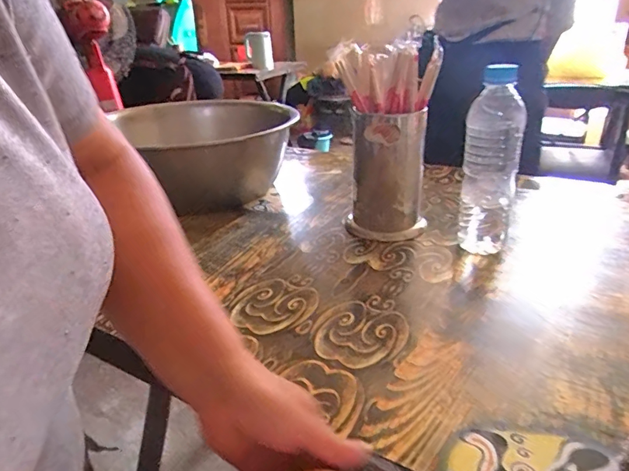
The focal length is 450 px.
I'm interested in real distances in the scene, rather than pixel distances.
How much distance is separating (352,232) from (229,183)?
24.1 cm

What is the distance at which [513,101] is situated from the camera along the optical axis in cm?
52.1

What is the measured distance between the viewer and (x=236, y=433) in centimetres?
29.3

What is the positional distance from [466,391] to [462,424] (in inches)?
1.33

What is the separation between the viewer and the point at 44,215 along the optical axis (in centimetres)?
20.2

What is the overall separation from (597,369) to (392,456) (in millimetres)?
207

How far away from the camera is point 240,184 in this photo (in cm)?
75.8

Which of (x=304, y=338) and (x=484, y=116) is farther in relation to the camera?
(x=484, y=116)

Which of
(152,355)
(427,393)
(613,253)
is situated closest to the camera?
(152,355)

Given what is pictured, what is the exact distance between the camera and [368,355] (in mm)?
412

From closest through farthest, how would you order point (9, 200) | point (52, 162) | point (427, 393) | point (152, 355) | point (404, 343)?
point (9, 200) → point (52, 162) → point (152, 355) → point (427, 393) → point (404, 343)

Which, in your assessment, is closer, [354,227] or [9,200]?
[9,200]

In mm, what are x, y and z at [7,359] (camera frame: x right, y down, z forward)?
(-120, 49, 175)

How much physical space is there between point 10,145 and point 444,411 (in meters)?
0.334

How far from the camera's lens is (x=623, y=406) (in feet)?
1.150

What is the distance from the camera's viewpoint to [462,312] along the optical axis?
0.473m

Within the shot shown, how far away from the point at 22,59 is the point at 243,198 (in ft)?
1.785

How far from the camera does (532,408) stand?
35.1cm

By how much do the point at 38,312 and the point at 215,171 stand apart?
58.7 centimetres

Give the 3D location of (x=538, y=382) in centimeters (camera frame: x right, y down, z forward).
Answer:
(18.8, 12.4, 37.5)

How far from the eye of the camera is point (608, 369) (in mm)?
387

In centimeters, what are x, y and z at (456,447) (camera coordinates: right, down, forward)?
(10.3, 15.3, 32.3)

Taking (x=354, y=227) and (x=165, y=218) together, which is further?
(x=354, y=227)
